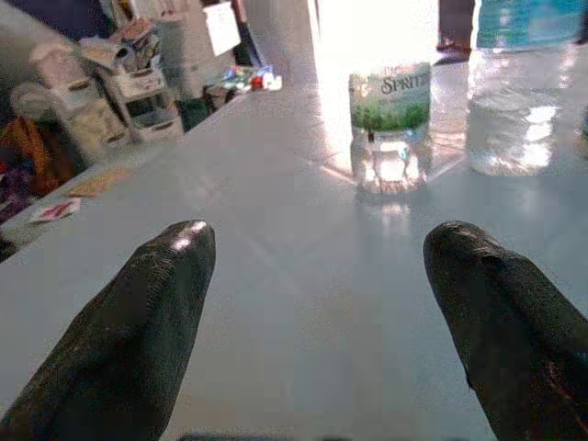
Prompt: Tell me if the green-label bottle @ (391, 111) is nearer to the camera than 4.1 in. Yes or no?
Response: No

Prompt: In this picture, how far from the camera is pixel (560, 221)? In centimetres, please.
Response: 23.0 cm

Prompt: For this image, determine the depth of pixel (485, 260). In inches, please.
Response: 2.9 in

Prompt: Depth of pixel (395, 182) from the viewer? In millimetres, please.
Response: 290 mm

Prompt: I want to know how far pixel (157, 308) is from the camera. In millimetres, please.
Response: 65 mm

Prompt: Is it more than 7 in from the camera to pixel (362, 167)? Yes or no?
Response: Yes

